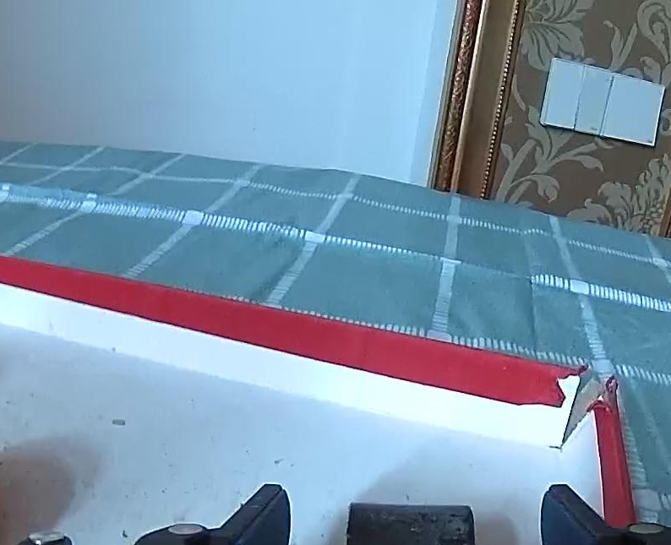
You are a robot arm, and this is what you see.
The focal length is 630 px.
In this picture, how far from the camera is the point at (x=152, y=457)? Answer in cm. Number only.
21.5
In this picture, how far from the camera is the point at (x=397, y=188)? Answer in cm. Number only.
55.9
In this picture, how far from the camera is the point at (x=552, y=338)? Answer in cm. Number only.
33.2
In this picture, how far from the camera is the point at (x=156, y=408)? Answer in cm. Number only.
24.0
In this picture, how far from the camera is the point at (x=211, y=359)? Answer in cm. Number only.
26.2
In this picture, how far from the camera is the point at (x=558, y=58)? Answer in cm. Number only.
74.1
